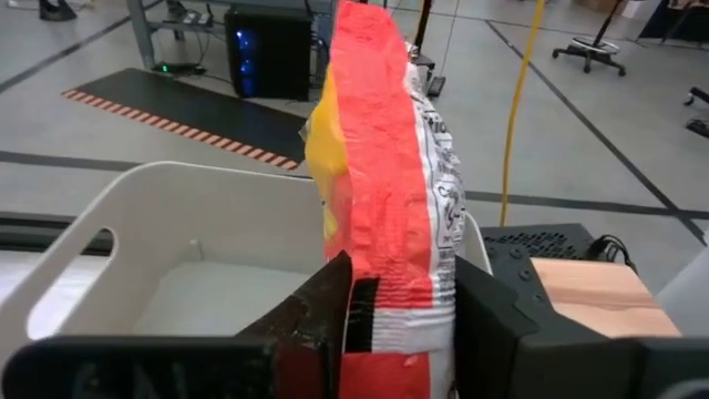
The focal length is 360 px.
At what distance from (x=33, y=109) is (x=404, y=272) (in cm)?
244.6

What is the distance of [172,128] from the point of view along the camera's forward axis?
6.020 feet

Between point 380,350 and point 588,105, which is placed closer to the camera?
point 380,350

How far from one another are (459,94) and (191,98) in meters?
1.772

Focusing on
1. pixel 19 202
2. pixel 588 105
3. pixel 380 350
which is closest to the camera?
pixel 380 350

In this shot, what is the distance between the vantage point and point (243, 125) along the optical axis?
1927 millimetres

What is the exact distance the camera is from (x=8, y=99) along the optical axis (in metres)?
1.840

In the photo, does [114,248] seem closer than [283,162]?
Yes

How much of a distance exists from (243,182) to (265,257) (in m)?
0.061

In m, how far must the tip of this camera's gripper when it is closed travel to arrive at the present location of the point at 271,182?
0.116

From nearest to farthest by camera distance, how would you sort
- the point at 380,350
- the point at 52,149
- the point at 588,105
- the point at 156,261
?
the point at 380,350, the point at 156,261, the point at 52,149, the point at 588,105

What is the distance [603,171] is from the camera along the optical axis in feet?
6.648

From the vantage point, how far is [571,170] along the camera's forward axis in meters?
1.984

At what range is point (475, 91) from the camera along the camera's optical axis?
263.9 cm

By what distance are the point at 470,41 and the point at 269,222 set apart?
3869 millimetres

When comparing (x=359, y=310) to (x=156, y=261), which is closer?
(x=359, y=310)

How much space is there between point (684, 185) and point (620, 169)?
1.112 ft

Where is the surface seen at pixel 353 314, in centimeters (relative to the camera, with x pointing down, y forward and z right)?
(2.3, 7.3, 0.0)

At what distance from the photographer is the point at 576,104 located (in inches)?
105.71

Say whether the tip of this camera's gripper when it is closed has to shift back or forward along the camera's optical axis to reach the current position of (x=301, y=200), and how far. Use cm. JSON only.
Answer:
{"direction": "forward", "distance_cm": 10.4}

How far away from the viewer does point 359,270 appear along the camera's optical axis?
7.2 cm

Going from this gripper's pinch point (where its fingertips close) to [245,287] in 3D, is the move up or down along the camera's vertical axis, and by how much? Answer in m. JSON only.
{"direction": "down", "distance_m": 0.038}

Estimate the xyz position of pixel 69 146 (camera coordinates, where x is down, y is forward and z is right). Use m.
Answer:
(-0.250, 1.620, -1.311)

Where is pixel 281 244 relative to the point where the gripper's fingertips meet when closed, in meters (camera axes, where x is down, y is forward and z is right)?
(0.009, 0.124, -0.059)

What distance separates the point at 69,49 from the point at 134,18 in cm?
61.0

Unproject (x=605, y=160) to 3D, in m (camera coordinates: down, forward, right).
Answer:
(-0.247, 2.116, 1.486)

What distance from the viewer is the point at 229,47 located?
200.5 centimetres
